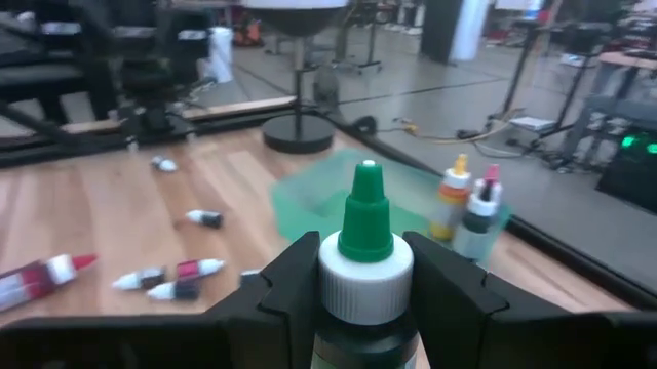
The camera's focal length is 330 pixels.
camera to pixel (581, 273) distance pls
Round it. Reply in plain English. Close to 41 cm.
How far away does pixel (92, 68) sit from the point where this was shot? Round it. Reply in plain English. About 85 cm from the camera.
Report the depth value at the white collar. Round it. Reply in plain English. 8 cm.
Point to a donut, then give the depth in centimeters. I'd need a view that shows the donut, and this one doesn't.
